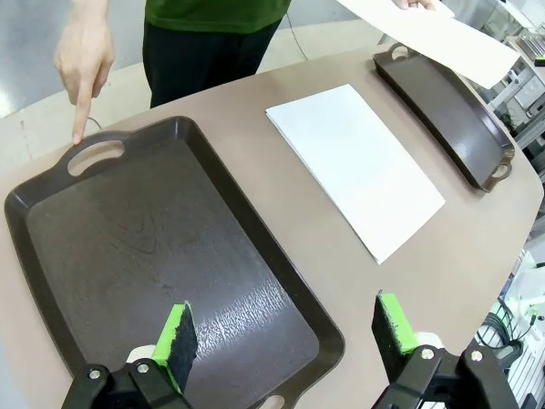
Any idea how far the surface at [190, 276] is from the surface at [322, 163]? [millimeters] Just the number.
266

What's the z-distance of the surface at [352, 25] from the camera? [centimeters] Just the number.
243.6

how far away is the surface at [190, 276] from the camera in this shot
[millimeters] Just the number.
376

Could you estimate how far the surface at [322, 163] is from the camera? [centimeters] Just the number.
50.9

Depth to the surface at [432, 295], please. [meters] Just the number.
0.465

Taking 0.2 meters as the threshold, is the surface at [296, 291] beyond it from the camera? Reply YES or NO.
YES

